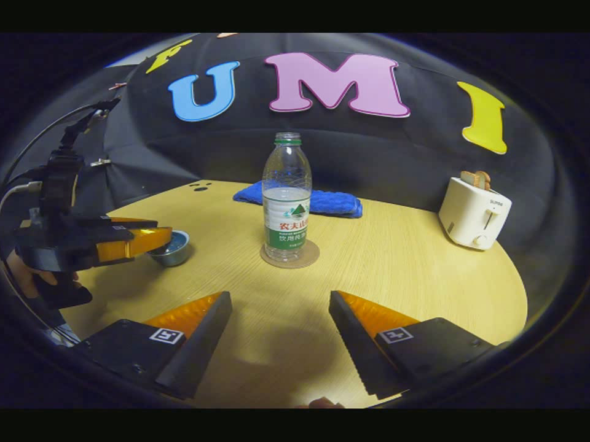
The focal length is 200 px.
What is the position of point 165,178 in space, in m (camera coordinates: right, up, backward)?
(-0.570, 0.236, -0.760)

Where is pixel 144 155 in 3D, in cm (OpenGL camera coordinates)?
(-64.4, 35.2, -66.3)

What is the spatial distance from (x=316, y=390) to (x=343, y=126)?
636mm

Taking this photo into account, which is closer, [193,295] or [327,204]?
[193,295]

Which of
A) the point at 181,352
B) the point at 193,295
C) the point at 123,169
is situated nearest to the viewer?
the point at 181,352

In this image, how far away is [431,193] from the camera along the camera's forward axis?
53.5cm

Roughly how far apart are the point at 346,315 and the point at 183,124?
0.84 m

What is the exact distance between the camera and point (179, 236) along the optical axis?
271 mm

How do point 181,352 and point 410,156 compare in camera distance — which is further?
point 410,156

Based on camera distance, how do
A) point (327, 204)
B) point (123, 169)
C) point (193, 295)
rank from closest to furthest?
point (193, 295) → point (327, 204) → point (123, 169)

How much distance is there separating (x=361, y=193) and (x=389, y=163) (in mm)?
144

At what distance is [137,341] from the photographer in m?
0.05

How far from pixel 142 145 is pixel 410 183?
3.378 ft

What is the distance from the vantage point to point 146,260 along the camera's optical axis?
0.26 m

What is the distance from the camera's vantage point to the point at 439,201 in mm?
532

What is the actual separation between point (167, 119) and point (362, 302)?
89.6cm

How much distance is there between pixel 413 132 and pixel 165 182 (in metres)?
0.98

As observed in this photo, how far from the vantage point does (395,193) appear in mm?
579

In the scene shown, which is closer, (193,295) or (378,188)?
(193,295)

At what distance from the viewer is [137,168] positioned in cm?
68.9

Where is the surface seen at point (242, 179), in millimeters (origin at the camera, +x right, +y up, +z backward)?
(-188, 176, -711)

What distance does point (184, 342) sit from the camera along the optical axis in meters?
0.07

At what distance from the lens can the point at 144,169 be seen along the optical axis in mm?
706
